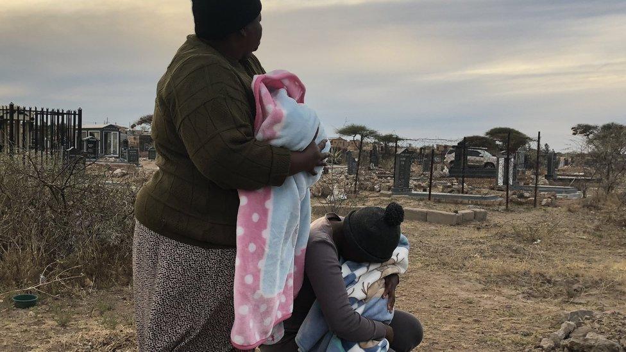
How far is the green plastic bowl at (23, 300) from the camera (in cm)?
452.0
